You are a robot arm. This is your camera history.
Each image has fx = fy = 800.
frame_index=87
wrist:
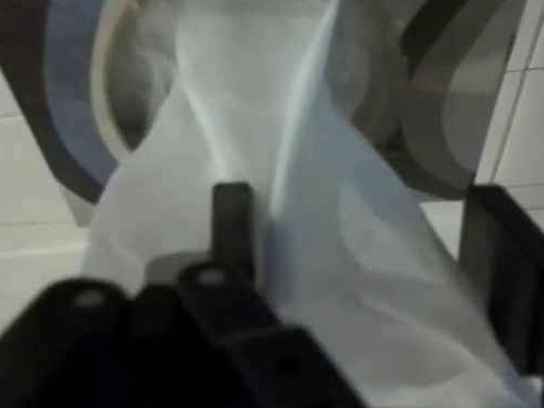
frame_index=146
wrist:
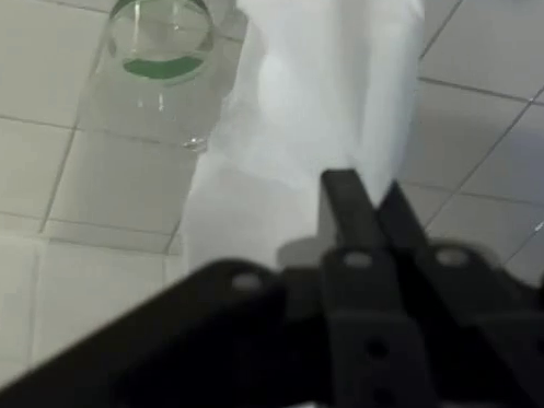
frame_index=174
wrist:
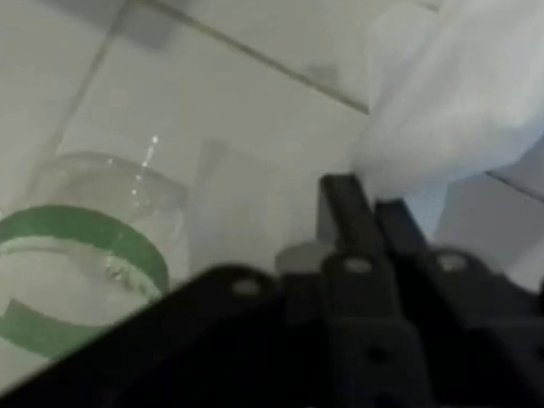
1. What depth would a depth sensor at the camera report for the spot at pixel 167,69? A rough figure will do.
around 24 centimetres
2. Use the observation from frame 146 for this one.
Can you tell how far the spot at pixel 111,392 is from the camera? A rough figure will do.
around 10 centimetres
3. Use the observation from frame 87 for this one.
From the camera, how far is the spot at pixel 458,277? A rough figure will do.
around 15 centimetres
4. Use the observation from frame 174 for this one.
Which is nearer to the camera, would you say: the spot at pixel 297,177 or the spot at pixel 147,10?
the spot at pixel 147,10
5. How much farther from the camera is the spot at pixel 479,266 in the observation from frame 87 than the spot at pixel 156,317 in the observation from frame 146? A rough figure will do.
5 centimetres
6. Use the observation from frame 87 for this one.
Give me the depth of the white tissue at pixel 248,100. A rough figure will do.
around 16 centimetres
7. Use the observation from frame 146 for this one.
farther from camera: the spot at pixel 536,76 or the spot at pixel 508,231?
the spot at pixel 508,231
